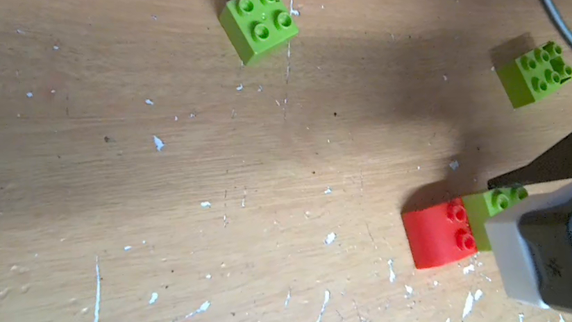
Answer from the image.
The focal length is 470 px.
Does the red plastic brick at (438, 229) stretch wider than 2 cm? -> yes
